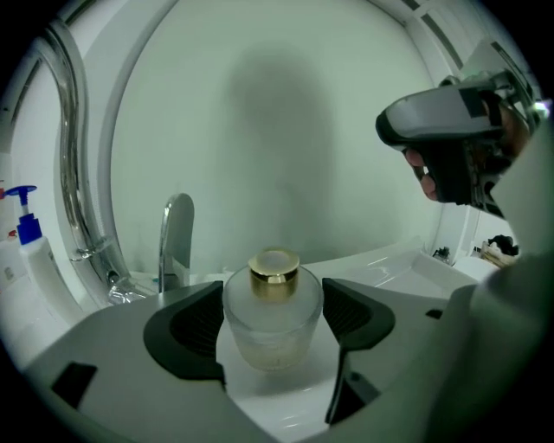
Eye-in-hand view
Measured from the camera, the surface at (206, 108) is 21.4 centimetres away.
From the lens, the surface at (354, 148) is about 28.5 centimetres away.
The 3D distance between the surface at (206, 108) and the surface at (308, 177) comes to 28.7 centimetres.
